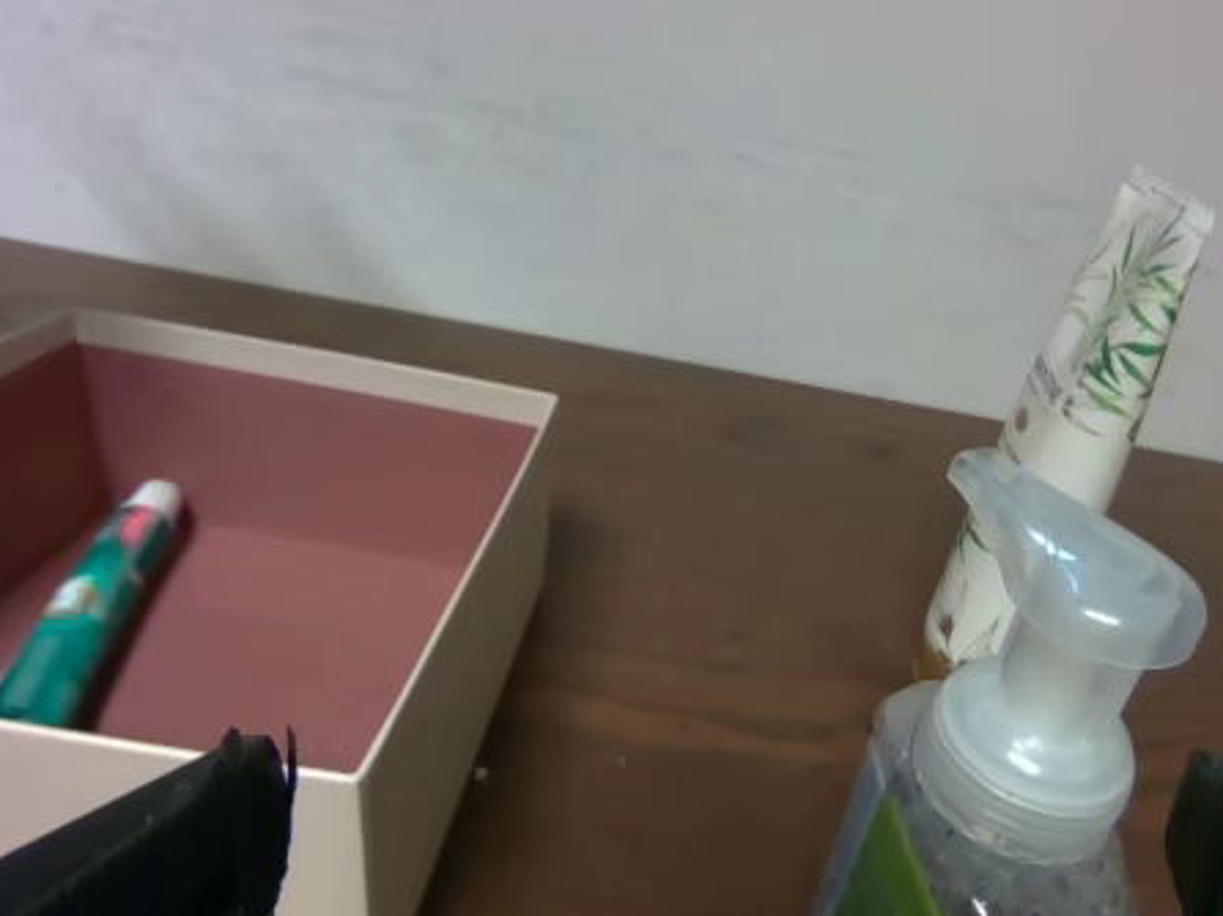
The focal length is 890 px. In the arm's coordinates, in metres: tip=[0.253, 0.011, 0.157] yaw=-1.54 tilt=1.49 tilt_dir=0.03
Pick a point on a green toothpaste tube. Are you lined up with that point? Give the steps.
Green toothpaste tube: pixel (42, 689)
Where the gripper would land, going straight down: below the image
Offset right in the image ≈ -0.199 m
Offset up in the image ≈ 0.141 m
Image right, in the arm's axes = (cos(yaw), sin(yaw)) = (cos(-1.54), sin(-1.54)) = (0.031, -1.000)
Image up, in the arm's axes = (-sin(yaw), cos(yaw)) = (1.000, 0.031)
Move = offset right × image right + offset up × image up = -0.199 × (0.031, -1.000) + 0.141 × (1.000, 0.031) = (0.135, 0.203) m
Target = tip + move = (0.253, 0.011) + (0.135, 0.203) = (0.388, 0.214) m
Distance to move = √(0.135² + 0.203²) = 0.244 m
Lined up (within 0.02 m)? 0.244 ≥ 0.02, so no
